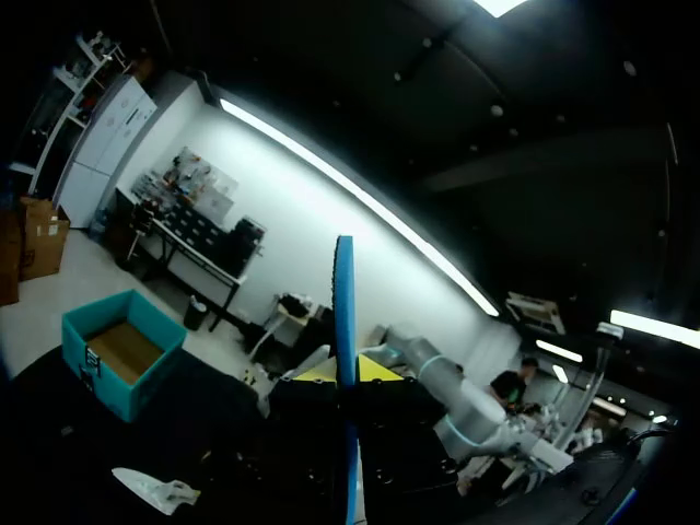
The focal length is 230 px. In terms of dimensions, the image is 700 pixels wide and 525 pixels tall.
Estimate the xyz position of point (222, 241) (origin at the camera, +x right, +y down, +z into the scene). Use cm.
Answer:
(-150.1, -32.2, 239.7)

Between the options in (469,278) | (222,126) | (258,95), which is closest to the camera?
(258,95)

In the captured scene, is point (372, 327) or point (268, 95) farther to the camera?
point (372, 327)

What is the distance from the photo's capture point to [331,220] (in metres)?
3.206

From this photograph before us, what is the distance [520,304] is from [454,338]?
1614 millimetres

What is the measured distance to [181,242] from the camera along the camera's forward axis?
2.134m

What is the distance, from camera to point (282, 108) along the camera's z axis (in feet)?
8.101

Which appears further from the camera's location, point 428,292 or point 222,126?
point 428,292

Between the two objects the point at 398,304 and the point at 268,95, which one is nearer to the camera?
the point at 268,95

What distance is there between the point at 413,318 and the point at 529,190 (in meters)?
2.694

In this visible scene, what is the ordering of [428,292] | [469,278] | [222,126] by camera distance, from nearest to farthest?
[222,126] → [469,278] → [428,292]

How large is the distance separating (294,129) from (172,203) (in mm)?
1992

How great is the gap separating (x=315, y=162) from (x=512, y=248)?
322.7cm

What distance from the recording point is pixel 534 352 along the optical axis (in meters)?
4.957

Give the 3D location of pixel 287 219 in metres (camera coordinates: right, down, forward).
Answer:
(-0.863, -0.668, 2.998)

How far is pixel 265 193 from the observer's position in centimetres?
288.2

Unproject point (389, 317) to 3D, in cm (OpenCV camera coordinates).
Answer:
(62.1, 78.2, 359.5)

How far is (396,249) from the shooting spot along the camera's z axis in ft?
11.720

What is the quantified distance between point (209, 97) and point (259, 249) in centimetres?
267.0

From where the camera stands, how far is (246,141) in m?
2.749

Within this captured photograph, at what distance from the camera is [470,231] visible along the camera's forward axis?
3.503m

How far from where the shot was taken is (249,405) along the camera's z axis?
73.2 centimetres

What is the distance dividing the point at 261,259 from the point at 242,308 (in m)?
0.738
